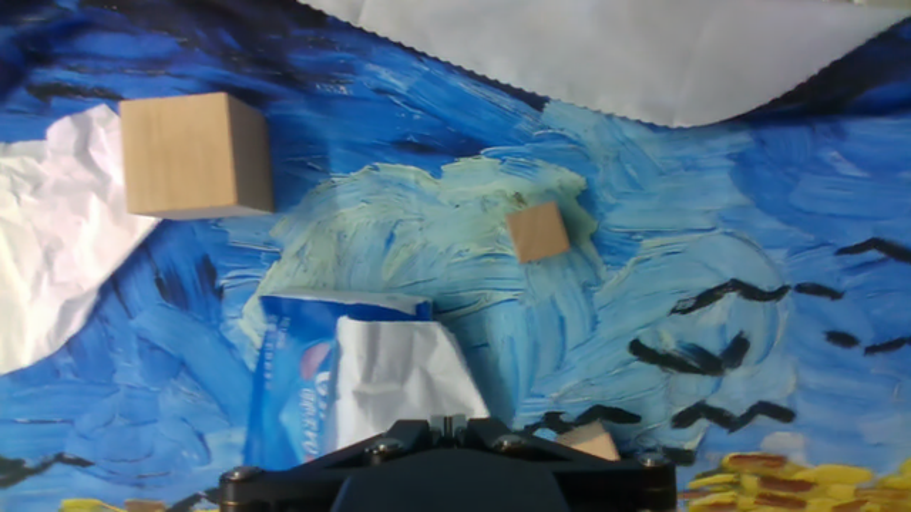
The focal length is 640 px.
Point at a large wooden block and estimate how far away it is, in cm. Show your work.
Location: (195, 154)
Edge pixels: (124, 162), (269, 150)
Size in pixels = sqrt((269 - 124)^2 + (162 - 150)^2) = 145 px
True size: about 7.8 cm
Distance = focal length * true size / size in pixels = 640 * 7.8 / 145 = 34.4 cm
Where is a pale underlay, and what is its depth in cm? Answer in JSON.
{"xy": [625, 57], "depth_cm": 38.6}
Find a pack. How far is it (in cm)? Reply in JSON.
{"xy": [289, 391], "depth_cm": 34.4}
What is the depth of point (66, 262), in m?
0.39
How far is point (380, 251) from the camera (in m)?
0.39
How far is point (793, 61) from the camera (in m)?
0.37
